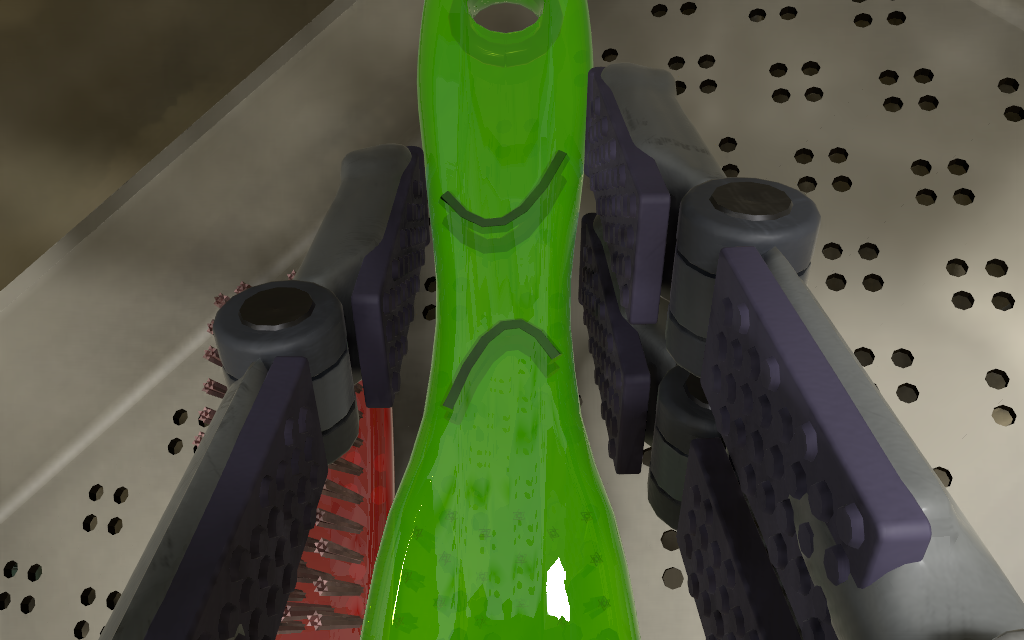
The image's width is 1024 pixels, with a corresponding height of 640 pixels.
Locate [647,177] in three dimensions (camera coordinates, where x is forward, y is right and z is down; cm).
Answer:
(9.7, 1.6, -1.7)

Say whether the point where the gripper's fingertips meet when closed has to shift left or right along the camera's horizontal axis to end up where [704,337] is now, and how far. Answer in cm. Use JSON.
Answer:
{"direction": "right", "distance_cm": 2.3}

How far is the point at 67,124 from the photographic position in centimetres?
20.8

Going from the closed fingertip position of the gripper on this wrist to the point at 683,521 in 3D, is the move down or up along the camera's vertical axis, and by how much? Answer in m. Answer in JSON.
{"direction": "down", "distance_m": 0.038}

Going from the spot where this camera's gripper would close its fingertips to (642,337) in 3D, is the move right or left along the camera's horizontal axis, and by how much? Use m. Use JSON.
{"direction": "right", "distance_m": 0.019}

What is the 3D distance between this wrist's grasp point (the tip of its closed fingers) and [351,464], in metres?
0.067

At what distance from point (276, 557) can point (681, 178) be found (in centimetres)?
6.2

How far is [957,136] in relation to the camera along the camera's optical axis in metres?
0.181

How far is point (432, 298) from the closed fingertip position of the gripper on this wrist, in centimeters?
7.1

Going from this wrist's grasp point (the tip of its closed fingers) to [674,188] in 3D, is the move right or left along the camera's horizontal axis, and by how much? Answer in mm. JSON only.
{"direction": "right", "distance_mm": 21}

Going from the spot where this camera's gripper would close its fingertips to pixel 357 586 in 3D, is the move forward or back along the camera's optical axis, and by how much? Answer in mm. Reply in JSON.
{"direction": "forward", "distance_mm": 34}

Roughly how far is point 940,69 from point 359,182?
139 mm

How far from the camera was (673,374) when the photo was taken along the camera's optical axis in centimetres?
10.7

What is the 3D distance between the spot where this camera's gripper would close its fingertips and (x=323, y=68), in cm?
8.3

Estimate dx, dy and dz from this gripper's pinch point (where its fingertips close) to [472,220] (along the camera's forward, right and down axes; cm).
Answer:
(0.4, -0.5, -0.4)

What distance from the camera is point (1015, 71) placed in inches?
7.18

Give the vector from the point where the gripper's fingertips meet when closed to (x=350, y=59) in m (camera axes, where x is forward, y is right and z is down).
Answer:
(0.059, -0.036, -0.047)

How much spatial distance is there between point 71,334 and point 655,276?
0.148 metres

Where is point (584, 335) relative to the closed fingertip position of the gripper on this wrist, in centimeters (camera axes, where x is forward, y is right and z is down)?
(5.6, 1.7, 1.6)

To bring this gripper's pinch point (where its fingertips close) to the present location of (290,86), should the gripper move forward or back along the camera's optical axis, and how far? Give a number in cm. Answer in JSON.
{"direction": "forward", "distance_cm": 5.4}
